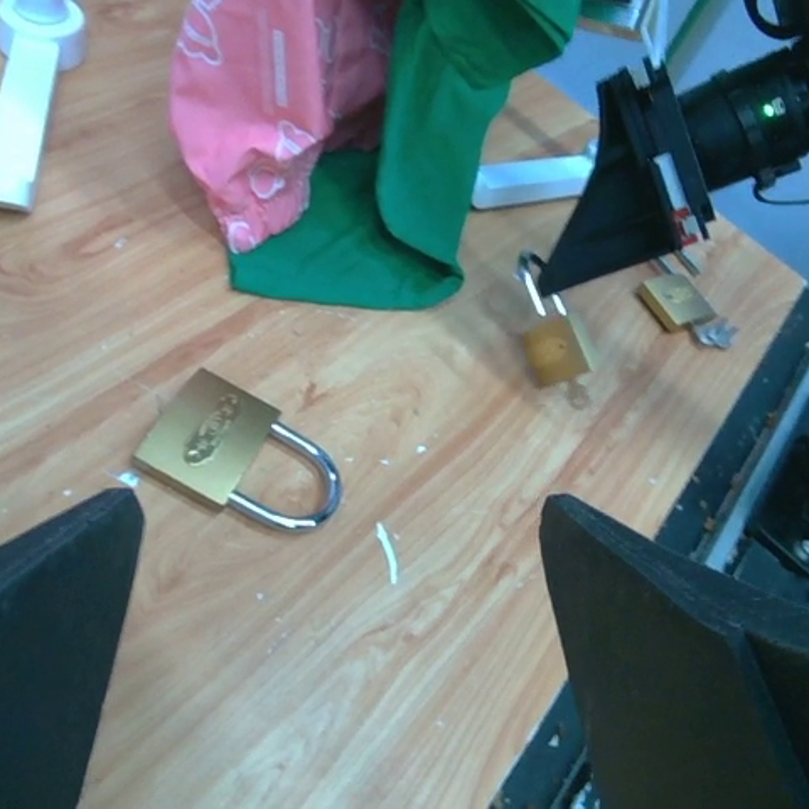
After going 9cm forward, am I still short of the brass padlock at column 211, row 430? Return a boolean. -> true
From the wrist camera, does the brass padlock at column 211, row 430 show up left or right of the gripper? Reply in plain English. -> Horizontally, the brass padlock at column 211, row 430 is offset from the gripper to the left.
